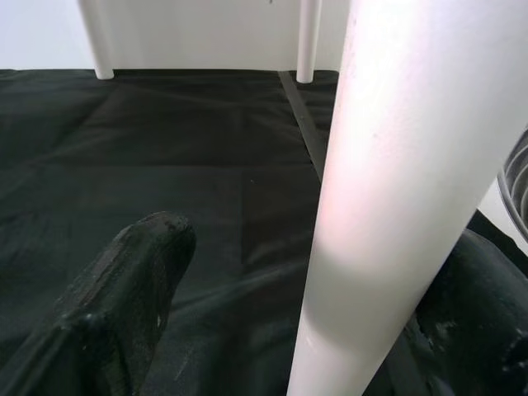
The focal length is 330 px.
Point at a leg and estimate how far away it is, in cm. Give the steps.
Pixel: (379, 182)
Edge pixels: (321, 184), (475, 208)
Size in the image = √((475 − 321)² + (208 − 184)²) = 156 px
Real size ≈ 2.9 cm
Depth = focal length × real size / size in the image = 330 × 2.9 / 156 = 6.1 cm
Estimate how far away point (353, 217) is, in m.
0.06
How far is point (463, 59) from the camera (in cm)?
4.8
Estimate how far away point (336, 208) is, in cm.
6.7
